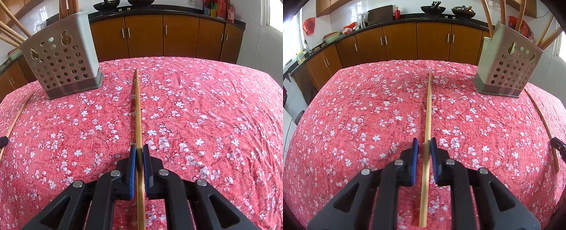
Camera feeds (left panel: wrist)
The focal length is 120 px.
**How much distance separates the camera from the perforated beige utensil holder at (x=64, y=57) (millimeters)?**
152 millimeters

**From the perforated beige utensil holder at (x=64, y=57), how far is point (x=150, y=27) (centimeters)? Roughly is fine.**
114 centimeters

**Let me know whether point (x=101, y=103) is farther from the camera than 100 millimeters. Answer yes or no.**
yes

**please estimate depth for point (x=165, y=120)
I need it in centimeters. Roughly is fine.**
15 centimeters

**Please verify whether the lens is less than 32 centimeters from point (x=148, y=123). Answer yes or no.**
yes

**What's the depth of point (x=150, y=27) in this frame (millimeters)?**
975 millimeters

